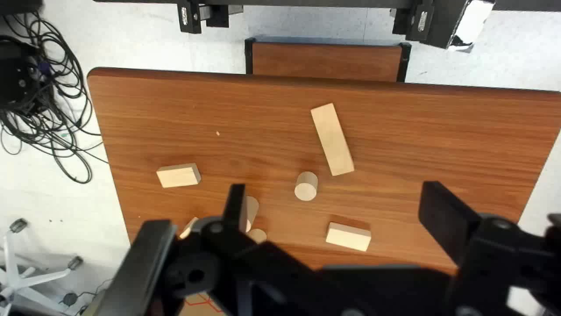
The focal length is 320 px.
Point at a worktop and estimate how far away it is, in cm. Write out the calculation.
Location: (246, 109)
Endpoints: (109, 162), (534, 184)
Span in the image = √((534 - 109)² + (184 - 162)²) = 426 px
Physical span ≈ 59.9 cm
Depth = focal length · physical span / span in the image = 320 · 59.9 / 426 = 45.0 cm
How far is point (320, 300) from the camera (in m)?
0.072
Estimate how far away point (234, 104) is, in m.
0.424
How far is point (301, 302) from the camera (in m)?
0.073
